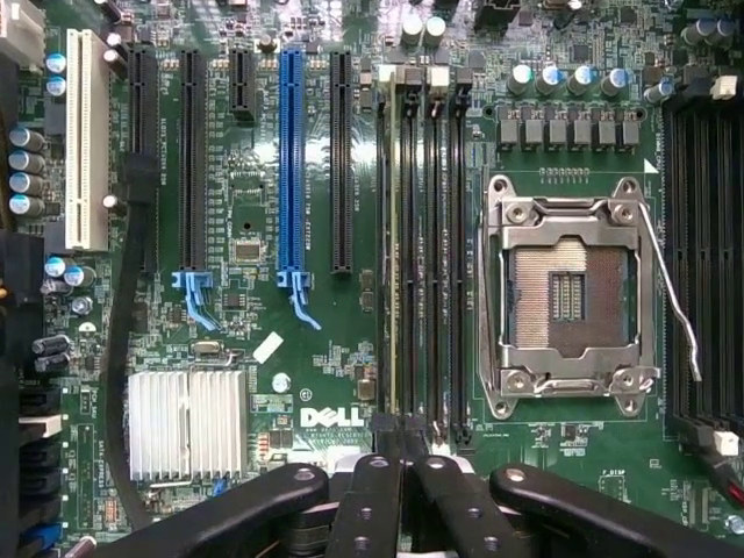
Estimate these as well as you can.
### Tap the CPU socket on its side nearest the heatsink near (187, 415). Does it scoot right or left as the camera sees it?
right

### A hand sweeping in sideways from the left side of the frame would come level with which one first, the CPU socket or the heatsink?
the heatsink

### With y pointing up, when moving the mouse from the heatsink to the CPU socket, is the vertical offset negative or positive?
positive

